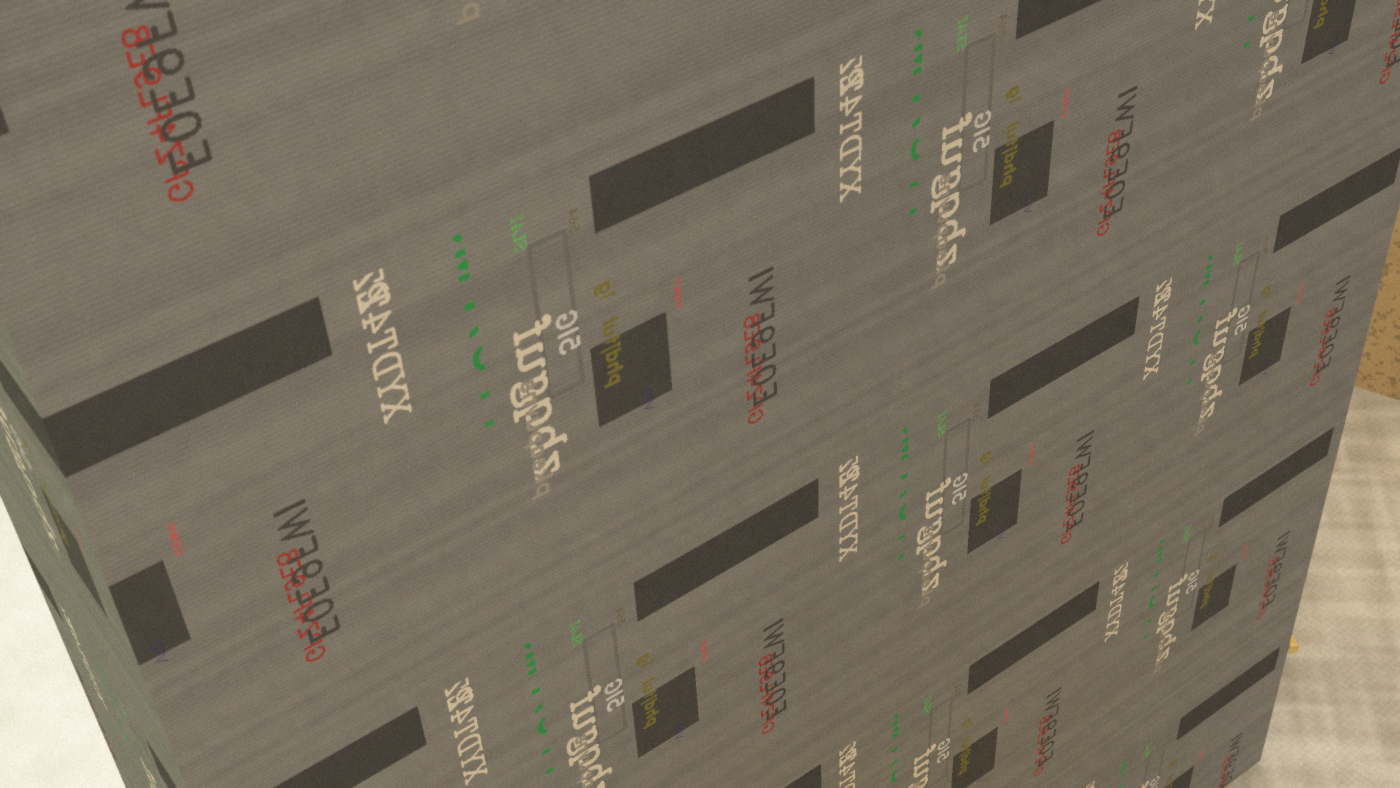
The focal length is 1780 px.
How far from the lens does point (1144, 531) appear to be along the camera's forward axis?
0.29 meters

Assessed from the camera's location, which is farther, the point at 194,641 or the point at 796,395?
the point at 796,395

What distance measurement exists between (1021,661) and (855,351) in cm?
9.3

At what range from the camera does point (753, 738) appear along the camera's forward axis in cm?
25.3

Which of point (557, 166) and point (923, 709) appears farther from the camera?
point (923, 709)

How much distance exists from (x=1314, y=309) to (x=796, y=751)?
0.11m

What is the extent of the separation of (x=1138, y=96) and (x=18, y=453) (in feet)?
0.47

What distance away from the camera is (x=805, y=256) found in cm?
20.6

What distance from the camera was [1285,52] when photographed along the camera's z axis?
0.25 metres

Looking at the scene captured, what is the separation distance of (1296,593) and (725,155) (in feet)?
0.68

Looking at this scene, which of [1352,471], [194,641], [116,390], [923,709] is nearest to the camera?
[116,390]

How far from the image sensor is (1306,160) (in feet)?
0.87

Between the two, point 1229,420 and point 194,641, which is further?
point 1229,420

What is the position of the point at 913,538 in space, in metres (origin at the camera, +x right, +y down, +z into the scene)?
(0.030, 0.021, 0.252)

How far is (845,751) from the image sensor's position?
0.891 ft

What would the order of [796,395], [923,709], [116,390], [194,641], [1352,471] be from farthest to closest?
[1352,471], [923,709], [796,395], [194,641], [116,390]

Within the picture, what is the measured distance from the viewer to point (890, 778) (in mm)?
285

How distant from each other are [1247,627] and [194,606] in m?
0.23

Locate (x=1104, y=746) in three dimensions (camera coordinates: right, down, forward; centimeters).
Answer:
(7.5, 6.6, 33.1)

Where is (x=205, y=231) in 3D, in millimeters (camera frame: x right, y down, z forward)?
(-43, -14, 155)

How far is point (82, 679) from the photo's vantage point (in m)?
0.24

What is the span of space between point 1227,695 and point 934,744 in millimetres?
95

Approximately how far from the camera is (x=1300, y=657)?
1.339 ft
